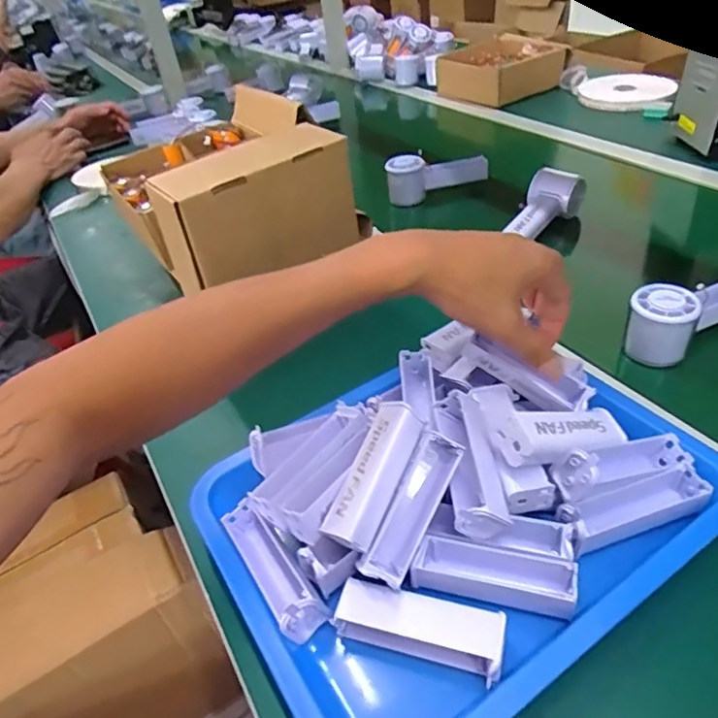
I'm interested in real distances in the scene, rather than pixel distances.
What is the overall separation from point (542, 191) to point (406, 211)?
0.702 feet

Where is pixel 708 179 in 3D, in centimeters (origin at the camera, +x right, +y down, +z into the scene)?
(51.6, -26.4, 83.6)

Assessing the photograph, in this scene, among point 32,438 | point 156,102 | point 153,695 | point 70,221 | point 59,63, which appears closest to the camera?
point 32,438

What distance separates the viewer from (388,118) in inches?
61.24

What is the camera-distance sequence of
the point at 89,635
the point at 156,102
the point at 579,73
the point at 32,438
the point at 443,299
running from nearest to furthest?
1. the point at 32,438
2. the point at 443,299
3. the point at 89,635
4. the point at 579,73
5. the point at 156,102

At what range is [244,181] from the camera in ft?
1.615

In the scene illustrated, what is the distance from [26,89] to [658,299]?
1.745 metres

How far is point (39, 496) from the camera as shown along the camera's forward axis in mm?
287

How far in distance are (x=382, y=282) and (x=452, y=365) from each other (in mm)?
148

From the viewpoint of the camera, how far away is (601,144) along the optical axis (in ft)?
3.618

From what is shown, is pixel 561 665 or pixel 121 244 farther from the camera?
pixel 121 244

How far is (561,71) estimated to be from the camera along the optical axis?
1.253m

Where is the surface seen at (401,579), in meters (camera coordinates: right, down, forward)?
(0.027, 0.139, 0.358)

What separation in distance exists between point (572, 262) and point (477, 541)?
1.821m

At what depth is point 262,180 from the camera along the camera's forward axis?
1.625 feet

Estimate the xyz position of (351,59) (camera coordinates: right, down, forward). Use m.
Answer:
(-0.020, -0.839, 1.588)

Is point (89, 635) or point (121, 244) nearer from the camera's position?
point (89, 635)

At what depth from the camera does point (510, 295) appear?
38.1 centimetres

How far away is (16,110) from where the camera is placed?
1.566m

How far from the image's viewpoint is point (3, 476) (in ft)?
0.849

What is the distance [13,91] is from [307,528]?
1.700 meters

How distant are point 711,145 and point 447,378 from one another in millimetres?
675

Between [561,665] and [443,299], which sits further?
[443,299]
